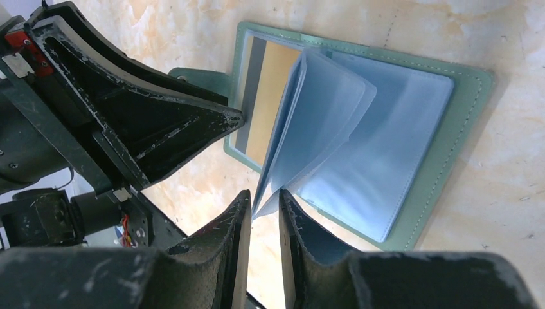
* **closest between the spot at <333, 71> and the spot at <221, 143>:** spot at <333, 71>
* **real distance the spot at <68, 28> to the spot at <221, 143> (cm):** 14.1
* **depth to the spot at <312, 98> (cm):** 12.8
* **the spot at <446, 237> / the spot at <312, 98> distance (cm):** 10.0
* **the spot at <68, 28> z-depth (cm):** 12.9
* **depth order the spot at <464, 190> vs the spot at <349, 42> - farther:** spot at <349, 42>
